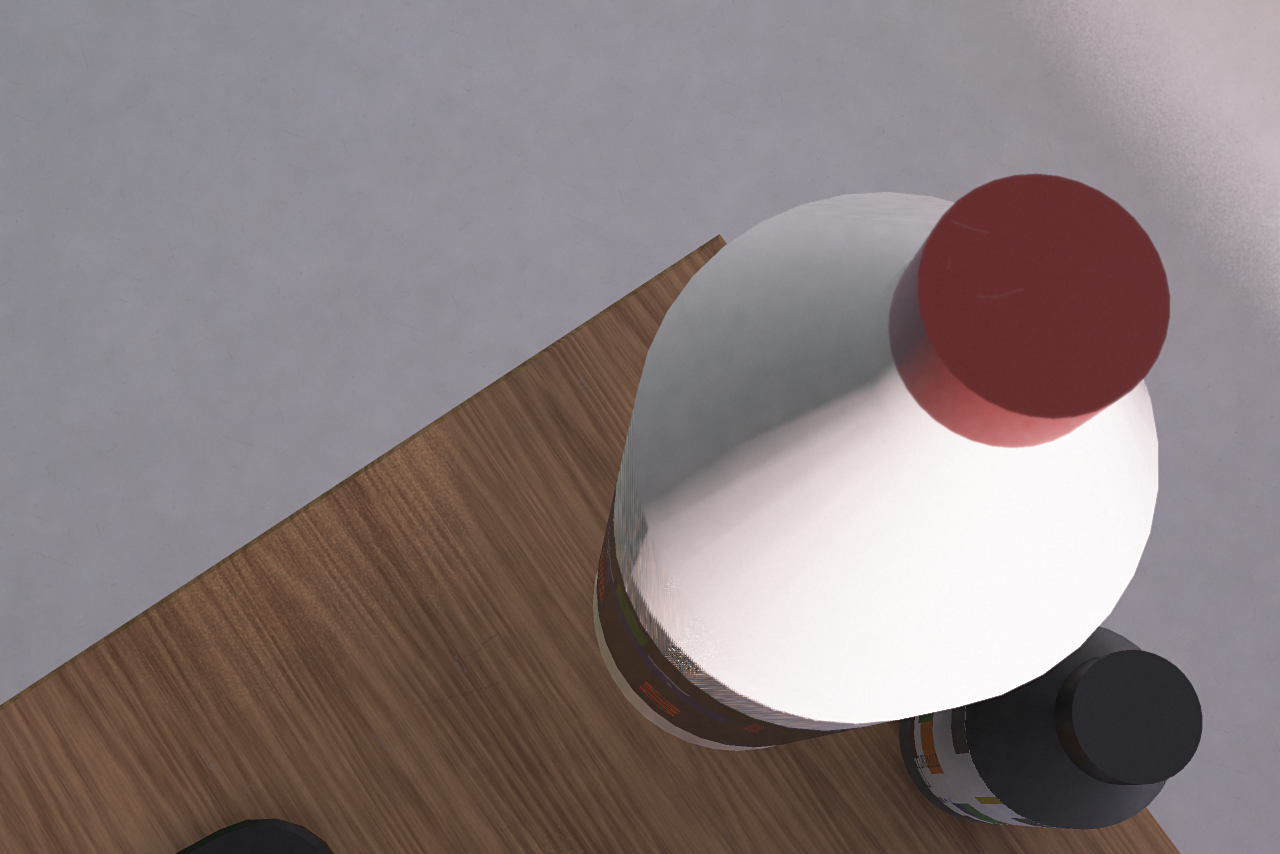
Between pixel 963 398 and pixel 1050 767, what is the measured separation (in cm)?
21.5

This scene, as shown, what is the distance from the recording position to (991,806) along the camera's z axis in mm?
413

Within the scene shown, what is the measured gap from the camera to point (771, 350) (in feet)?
0.74

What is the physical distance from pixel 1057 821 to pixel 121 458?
1071 mm

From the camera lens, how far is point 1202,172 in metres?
1.43

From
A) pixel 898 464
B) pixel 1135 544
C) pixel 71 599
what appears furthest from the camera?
pixel 71 599

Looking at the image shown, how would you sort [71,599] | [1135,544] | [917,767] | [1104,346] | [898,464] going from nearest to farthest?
[1104,346] < [898,464] < [1135,544] < [917,767] < [71,599]

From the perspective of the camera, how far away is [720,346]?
0.786ft

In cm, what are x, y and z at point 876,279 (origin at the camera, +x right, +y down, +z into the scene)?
(3.2, -2.0, 21.2)

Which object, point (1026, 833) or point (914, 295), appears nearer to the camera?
point (914, 295)

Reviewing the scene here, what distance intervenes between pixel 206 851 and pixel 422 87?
1.04 metres

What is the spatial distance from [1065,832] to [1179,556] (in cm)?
92.9

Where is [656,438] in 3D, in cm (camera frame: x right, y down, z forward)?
(0.3, 0.2, 25.0)

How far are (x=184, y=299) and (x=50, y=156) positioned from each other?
0.18m

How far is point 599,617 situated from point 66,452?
0.99 metres

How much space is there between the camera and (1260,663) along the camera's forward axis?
1324 mm

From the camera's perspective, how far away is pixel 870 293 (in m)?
0.21

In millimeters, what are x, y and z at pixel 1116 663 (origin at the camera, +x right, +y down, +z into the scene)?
(108, 54, 355)

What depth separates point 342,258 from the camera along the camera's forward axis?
135.9 cm

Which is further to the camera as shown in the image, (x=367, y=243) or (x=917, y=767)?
(x=367, y=243)

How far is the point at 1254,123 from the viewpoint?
4.722 ft

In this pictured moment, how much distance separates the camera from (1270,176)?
1.43 meters

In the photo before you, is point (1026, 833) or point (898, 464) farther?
point (1026, 833)
